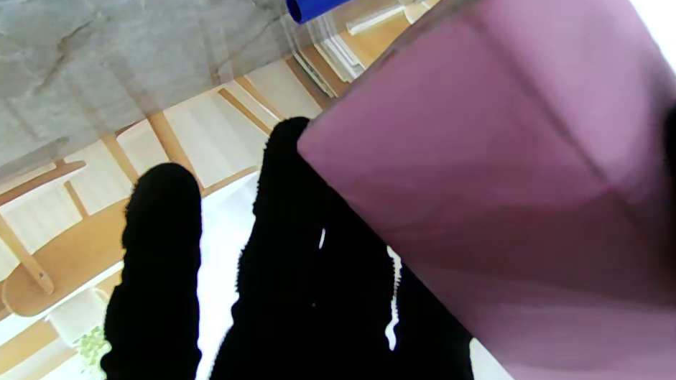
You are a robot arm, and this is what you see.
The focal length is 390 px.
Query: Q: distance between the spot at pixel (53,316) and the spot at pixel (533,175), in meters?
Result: That's roughly 0.430 m.
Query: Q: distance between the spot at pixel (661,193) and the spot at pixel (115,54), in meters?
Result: That's roughly 0.280 m.
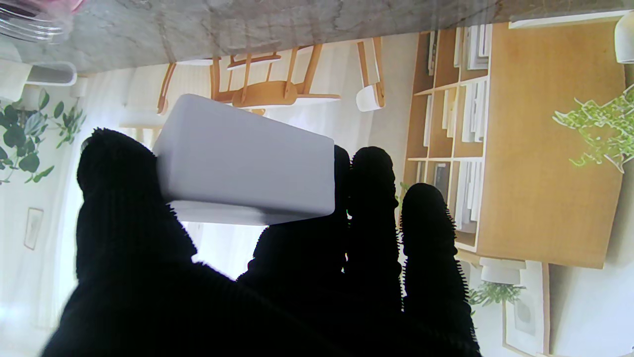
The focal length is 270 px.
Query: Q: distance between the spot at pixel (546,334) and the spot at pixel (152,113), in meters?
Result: That's roughly 0.925 m.
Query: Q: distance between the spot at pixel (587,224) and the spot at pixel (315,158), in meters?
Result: That's roughly 0.458 m.
